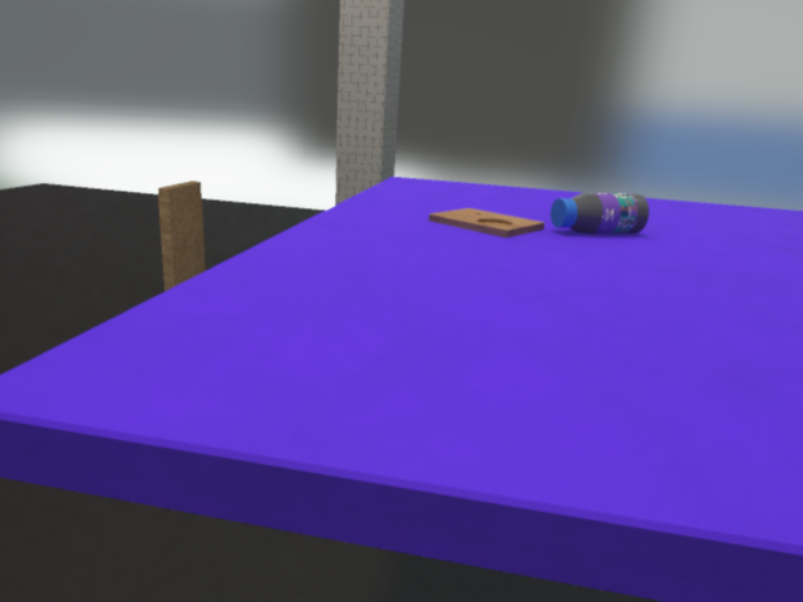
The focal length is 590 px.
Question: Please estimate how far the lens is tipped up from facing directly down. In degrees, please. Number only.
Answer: 72

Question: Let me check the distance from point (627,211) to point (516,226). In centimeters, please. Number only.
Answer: 12

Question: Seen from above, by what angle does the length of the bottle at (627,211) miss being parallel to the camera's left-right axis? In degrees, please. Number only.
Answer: 17

